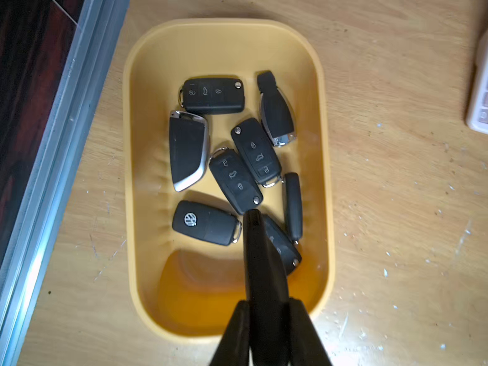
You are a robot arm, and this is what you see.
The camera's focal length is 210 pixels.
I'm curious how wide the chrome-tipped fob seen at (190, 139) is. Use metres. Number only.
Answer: 0.039
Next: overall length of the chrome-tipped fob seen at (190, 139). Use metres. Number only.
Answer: 0.072
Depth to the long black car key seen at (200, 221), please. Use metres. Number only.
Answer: 0.217
